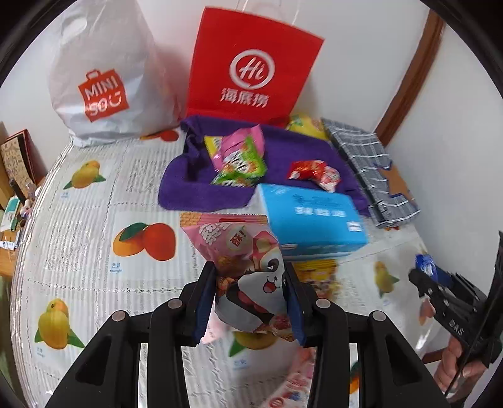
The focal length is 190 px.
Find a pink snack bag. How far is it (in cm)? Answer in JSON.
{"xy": [241, 245], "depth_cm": 11.2}
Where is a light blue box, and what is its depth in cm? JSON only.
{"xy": [315, 224], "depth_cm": 21.7}
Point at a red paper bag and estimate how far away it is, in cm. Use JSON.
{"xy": [252, 62], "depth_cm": 27.2}
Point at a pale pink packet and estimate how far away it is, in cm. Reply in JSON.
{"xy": [233, 142], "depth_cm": 27.5}
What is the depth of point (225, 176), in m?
0.25
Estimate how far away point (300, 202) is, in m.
0.23
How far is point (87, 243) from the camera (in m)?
0.18
